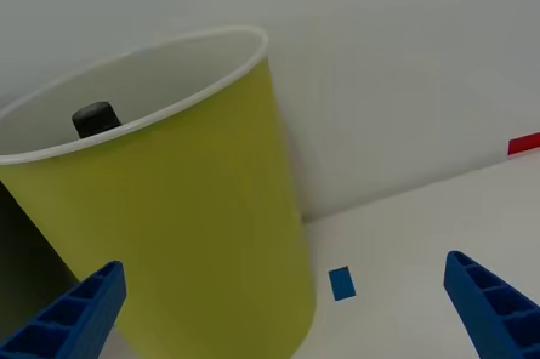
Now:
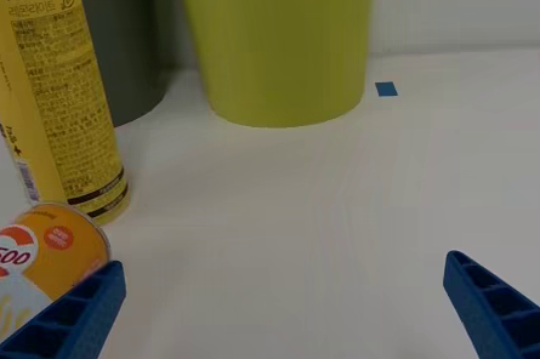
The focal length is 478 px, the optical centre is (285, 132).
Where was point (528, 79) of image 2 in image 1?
[496, 230]
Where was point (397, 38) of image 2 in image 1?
[343, 191]
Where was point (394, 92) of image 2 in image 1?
[351, 289]
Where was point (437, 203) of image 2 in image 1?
out of view
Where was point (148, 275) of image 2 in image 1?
out of view
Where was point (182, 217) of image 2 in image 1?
out of view
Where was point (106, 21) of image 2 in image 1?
out of view
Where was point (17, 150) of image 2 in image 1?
out of view
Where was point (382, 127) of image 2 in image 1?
out of view
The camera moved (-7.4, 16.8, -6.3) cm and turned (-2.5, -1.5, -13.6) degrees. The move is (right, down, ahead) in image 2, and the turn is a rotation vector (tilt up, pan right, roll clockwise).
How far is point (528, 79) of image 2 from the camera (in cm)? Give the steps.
In image 1: (496, 230)
Lens distortion: small
With the camera's turn undone = (496, 230) rotated by (2.5, 1.5, 13.6) degrees = (482, 258)
Shift in y = 258 − 79 = 179 px
Pixels from centre = 258 − 132 = 126 px
Depth = (focal length × move down − pixels from centre × move ahead) / shift = (478 × 16.8 − 126 × (-6.3)) / 179 = (8030.4 − (-793.8)) / 179 = 8824.2 / 179 = 49.3 cm
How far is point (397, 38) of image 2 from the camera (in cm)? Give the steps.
In image 1: (343, 191)
Lens distortion: small
With the camera's turn undone = (343, 191) rotated by (2.5, 1.5, 13.6) degrees = (342, 184)
Shift in y = 184 − 38 = 146 px
Pixels from centre = 184 − 132 = 52 px
Depth = (focal length × move down − pixels from centre × move ahead) / shift = (478 × 16.8 − 52 × (-6.3)) / 146 = (8030.4 − (-327.6)) / 146 = 8358 / 146 = 57.2 cm
